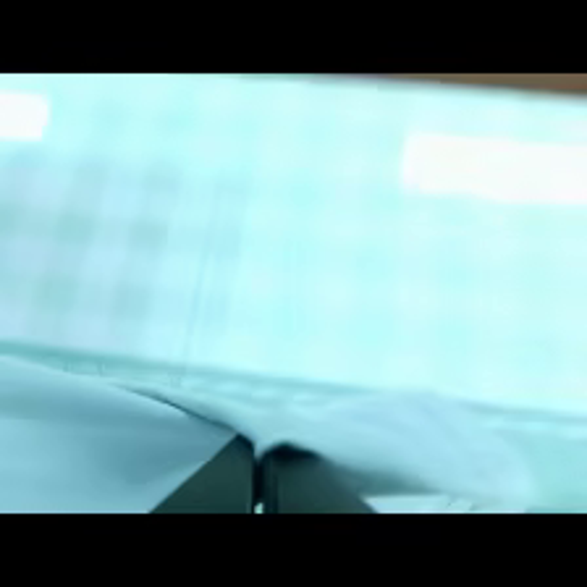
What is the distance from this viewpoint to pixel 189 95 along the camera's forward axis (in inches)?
26.78

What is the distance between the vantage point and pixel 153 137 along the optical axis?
0.663 metres

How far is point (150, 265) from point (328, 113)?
26.0cm

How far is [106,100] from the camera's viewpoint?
0.682 m

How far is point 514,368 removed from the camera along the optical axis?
22.30 inches

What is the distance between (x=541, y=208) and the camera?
61.5 cm

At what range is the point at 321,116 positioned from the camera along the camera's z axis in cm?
66.3

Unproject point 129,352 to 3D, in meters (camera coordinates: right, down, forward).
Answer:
(-0.122, 0.026, 0.584)

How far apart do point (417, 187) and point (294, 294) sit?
17.7cm

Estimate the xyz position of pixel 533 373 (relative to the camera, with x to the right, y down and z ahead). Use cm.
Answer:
(26.1, 4.4, 56.4)

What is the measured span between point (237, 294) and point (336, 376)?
128mm

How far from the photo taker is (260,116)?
66.8 cm

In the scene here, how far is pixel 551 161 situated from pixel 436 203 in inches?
5.13

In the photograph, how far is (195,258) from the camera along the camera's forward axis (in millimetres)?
617

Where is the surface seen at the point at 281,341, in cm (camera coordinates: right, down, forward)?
(2.6, 1.5, 58.2)

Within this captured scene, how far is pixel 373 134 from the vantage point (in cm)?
65.3

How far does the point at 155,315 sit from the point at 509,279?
35.2 centimetres

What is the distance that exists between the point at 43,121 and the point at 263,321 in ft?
1.125
